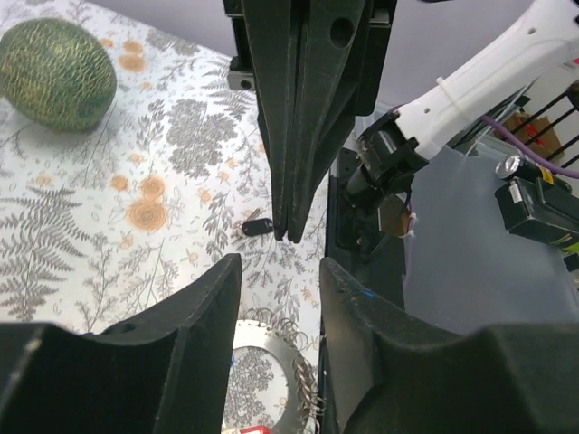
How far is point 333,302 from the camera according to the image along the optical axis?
105 mm

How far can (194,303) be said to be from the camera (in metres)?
0.09

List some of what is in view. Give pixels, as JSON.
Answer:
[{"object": "keyring", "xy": [258, 335]}]

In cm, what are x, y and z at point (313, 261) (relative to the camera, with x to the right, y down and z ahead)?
(4.2, 5.6, 47.6)

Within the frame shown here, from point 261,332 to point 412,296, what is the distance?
9.30 inches

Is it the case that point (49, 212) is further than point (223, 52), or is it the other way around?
point (223, 52)

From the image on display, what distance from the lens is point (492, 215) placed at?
2.228ft

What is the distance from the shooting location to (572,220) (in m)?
0.66

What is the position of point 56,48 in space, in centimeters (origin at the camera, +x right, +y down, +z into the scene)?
(-23.3, -17.7, 36.2)

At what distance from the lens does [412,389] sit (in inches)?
1.99

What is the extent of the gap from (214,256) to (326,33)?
0.34 m

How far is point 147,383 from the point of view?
0.05 metres

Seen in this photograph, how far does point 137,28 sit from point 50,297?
0.48 meters

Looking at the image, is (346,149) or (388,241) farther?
(346,149)

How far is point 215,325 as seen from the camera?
0.09 meters

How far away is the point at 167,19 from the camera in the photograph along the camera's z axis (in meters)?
0.64

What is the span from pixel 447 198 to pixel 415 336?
65.8 cm

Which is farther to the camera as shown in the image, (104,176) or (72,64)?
(104,176)
